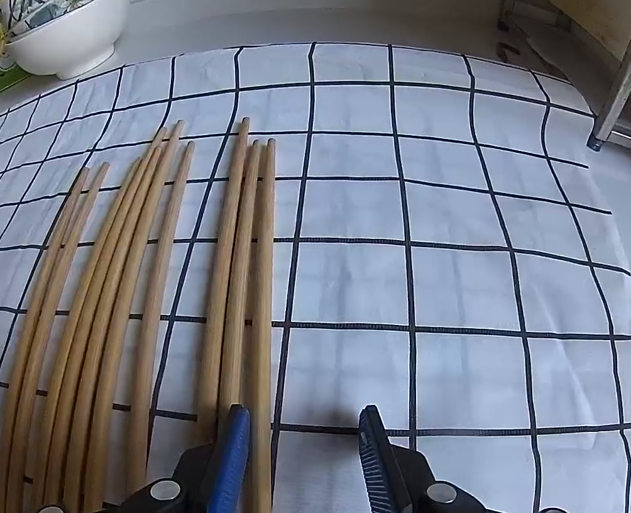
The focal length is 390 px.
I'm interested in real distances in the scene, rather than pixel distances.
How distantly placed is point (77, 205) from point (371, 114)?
0.583 feet

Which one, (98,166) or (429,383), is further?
(98,166)

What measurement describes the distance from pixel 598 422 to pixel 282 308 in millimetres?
139

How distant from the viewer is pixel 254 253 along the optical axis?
0.17 metres

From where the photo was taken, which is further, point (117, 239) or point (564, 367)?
point (117, 239)

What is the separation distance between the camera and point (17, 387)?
128 millimetres

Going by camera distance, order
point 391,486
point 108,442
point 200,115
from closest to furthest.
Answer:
1. point 391,486
2. point 108,442
3. point 200,115

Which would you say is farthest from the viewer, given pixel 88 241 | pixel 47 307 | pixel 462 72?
pixel 462 72

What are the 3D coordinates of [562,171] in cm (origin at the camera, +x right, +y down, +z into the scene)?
(14.8, -5.8, 19.6)

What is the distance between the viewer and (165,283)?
0.516 feet

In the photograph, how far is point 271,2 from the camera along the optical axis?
0.35m

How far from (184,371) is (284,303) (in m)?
0.05

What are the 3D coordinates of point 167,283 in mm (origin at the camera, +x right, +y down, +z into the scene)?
(-64, 10, 158)

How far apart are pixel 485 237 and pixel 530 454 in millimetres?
96

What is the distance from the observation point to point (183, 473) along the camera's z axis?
0.08 meters

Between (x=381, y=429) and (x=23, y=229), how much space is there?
8.89 inches

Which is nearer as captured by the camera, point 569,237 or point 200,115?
point 569,237

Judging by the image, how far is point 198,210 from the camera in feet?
0.60

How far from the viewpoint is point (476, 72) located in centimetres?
20.2

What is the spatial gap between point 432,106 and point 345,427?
0.19m

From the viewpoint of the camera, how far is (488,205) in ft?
0.58

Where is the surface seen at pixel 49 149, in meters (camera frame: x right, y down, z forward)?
(-0.193, -0.090, 0.231)

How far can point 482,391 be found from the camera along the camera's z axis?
126mm
